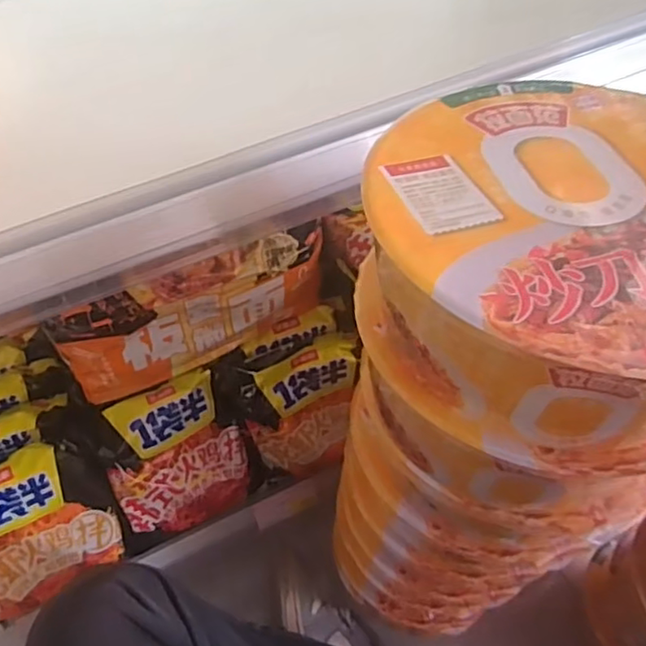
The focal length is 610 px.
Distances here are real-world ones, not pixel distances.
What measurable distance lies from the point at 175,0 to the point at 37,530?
49.5cm

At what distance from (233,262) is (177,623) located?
275 mm

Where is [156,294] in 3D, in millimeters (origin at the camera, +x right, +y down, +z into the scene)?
(-133, -23, 467)

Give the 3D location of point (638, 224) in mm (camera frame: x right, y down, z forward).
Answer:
(110, -35, 225)

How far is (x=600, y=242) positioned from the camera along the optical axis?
0.218 meters

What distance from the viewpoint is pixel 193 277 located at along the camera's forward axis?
1.550 ft

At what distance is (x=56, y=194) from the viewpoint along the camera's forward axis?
541mm

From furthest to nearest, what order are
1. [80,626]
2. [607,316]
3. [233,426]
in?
[233,426] → [80,626] → [607,316]

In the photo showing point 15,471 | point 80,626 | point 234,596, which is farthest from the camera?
point 234,596

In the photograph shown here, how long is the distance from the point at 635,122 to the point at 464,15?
0.544 metres

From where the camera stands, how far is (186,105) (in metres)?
0.597

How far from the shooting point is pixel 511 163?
0.248 meters

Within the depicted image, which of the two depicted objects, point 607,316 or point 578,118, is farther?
point 578,118

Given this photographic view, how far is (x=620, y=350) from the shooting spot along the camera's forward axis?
18.3cm

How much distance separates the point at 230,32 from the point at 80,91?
0.525ft

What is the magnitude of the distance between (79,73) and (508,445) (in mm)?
490

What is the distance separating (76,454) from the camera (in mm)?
514

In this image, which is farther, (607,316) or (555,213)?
(555,213)

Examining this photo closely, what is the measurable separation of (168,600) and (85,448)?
150 mm

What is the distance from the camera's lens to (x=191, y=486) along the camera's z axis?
569 millimetres

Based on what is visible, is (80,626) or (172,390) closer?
(80,626)

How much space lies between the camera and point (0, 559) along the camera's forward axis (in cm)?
51.2

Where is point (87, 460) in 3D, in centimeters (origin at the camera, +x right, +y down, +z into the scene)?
(-20.9, 12.1, 51.6)
